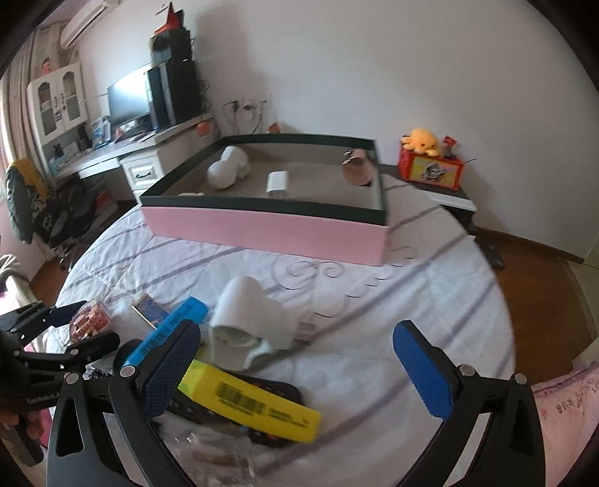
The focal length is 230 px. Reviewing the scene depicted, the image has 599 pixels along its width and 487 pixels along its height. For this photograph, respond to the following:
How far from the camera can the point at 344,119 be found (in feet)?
3.47

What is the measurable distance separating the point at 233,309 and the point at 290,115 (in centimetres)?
126.3

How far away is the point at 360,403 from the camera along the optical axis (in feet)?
0.39

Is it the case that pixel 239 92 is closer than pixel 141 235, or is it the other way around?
pixel 141 235

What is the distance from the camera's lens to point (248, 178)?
1.149ft

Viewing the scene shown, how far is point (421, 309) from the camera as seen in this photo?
165mm

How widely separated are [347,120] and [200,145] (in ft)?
2.66

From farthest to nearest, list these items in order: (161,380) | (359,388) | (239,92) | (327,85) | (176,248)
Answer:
(239,92) → (327,85) → (176,248) → (359,388) → (161,380)

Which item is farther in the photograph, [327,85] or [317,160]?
[327,85]

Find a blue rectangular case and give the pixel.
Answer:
(169, 330)

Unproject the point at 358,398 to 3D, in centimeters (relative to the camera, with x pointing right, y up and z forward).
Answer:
(4.0, -9.0, 12.3)

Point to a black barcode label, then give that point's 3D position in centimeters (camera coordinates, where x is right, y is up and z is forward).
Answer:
(255, 405), at (-2.2, -8.1, 10.7)

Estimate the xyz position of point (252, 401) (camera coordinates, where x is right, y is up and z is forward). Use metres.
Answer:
(-0.023, -0.080, 0.108)

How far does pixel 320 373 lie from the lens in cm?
13.8

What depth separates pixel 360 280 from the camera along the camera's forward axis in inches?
7.69

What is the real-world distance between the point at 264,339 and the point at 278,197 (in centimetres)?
15.1

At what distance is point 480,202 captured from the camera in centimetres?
113.4

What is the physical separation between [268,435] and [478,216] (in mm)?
1735

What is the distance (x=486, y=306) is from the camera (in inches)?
6.18
